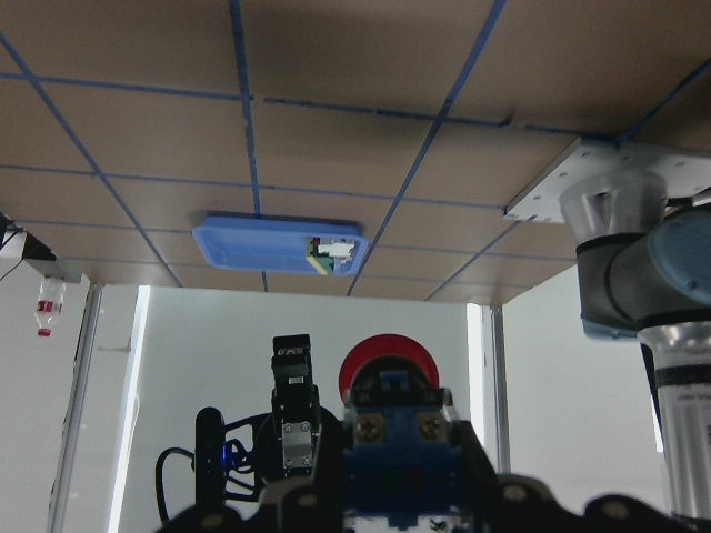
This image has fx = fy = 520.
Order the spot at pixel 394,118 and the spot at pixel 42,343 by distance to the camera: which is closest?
the spot at pixel 394,118
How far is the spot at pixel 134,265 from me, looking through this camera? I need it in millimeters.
1276 millimeters
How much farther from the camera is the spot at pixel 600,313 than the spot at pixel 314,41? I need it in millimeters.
193 millimeters
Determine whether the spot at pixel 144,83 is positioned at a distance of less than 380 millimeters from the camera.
no
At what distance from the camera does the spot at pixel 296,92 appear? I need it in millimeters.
601 millimeters
